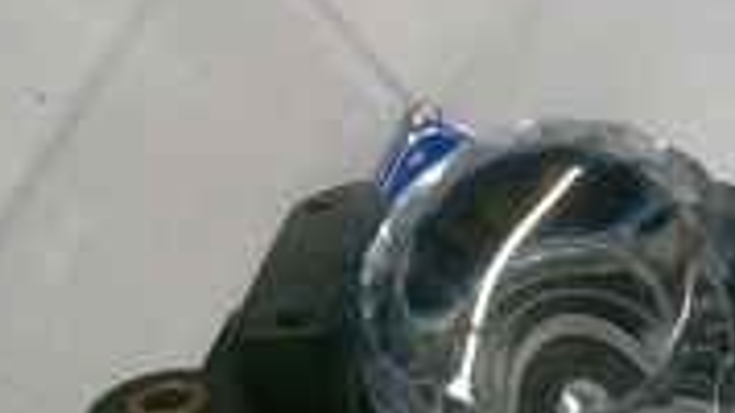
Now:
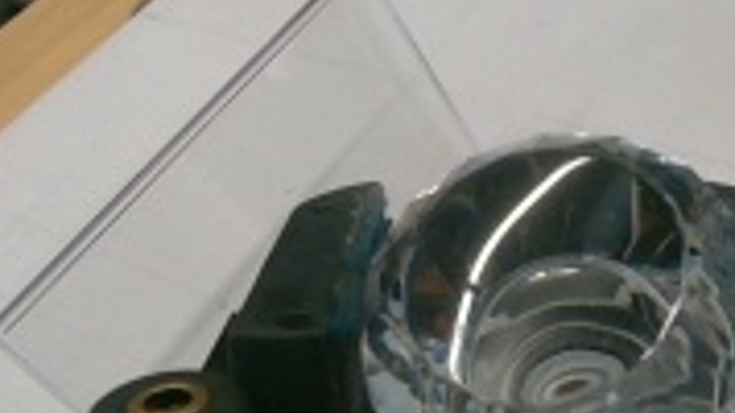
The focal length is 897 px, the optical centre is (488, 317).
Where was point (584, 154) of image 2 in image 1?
moved
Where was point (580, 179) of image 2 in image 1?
moved
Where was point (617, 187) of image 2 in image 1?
moved
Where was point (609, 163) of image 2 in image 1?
moved
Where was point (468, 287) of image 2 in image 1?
moved
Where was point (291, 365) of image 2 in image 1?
on the gripper
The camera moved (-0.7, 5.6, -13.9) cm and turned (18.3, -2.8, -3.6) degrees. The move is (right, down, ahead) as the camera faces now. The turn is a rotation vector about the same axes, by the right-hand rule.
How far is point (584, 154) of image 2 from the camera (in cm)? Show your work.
Same point in image 1: it moved, so can't triangulate
Depth ≈ 10.1 cm
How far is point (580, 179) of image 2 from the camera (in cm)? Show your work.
Same point in image 1: it moved, so can't triangulate
Depth ≈ 10.1 cm
